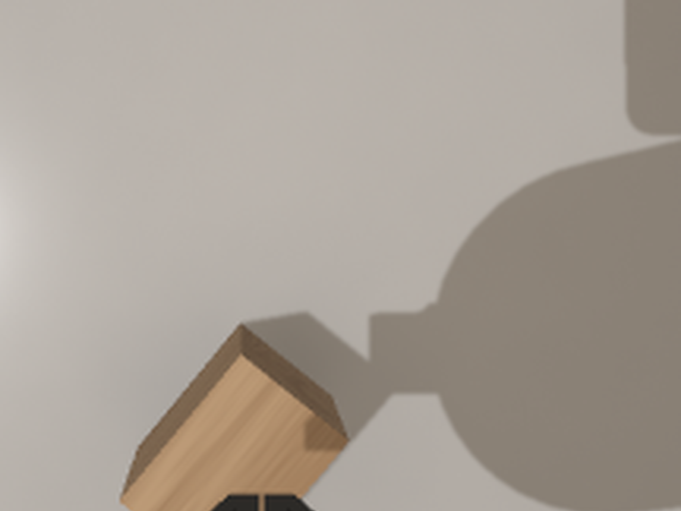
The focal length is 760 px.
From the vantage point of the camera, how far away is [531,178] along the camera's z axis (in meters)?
0.175

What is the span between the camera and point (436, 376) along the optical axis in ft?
0.585

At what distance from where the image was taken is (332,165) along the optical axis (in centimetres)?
16.9

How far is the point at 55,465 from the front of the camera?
0.554 feet

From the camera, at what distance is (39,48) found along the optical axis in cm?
15.6
